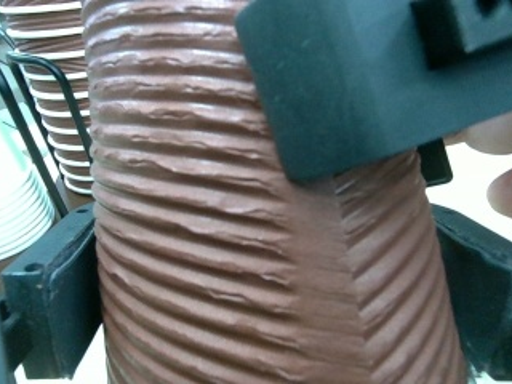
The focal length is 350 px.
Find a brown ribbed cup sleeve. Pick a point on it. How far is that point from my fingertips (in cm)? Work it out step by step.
Where the fingertips would meet: pixel (261, 215), depth: about 11.4 cm
Brown ribbed cup sleeve: pixel (272, 284), depth: about 5.1 cm
Forward = object depth - fingertip depth = 5.1 - 11.4 = -6.3 cm
Right of the fingertips: about -0.4 cm
Down from the fingertips: about 0.6 cm
Straight-line distance = sqrt(forward^2 + right^2 + down^2) = sqrt((-6.3)^2 + (-0.4)^2 + 0.6^2) = 6.3 cm
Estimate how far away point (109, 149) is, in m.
0.063
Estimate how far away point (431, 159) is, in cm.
12.5
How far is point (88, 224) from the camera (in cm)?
8.0
